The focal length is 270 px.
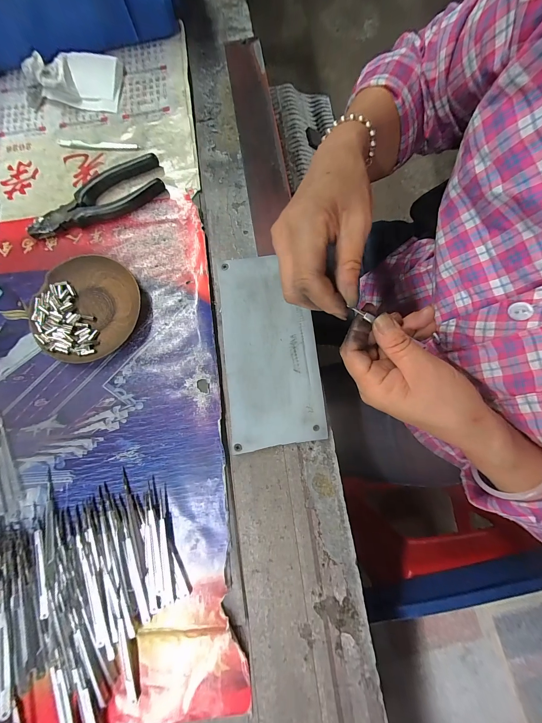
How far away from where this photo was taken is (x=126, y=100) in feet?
1.124

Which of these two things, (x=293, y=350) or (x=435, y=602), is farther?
(x=435, y=602)

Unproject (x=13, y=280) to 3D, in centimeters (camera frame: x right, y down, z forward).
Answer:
(-29.3, -9.3, 30.5)

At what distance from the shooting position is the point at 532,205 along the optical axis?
0.590ft

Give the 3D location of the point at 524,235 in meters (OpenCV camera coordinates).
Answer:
(0.185, -0.092, 0.200)

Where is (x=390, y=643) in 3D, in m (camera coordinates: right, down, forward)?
(0.159, 0.375, 0.378)

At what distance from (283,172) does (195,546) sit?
40.8 centimetres

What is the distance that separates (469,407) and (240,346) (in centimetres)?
19.7

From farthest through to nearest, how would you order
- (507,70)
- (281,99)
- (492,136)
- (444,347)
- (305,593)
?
(281,99) → (444,347) → (305,593) → (492,136) → (507,70)

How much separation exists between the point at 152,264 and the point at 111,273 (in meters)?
0.044

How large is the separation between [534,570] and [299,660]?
0.325 metres

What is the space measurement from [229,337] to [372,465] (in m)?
0.665

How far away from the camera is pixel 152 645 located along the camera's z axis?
0.245 meters

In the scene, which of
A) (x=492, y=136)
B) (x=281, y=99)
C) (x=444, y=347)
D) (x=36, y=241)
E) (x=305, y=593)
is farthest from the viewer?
(x=281, y=99)

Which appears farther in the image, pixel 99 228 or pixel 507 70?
pixel 99 228

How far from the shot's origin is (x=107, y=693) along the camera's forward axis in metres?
0.237

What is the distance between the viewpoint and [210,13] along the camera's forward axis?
0.372 m

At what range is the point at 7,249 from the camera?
0.311m

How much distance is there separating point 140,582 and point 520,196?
0.422m

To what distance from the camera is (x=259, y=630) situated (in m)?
0.246

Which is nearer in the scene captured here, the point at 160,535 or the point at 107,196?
the point at 160,535

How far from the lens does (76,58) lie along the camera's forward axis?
1.085ft

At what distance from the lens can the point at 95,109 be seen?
1.111 feet
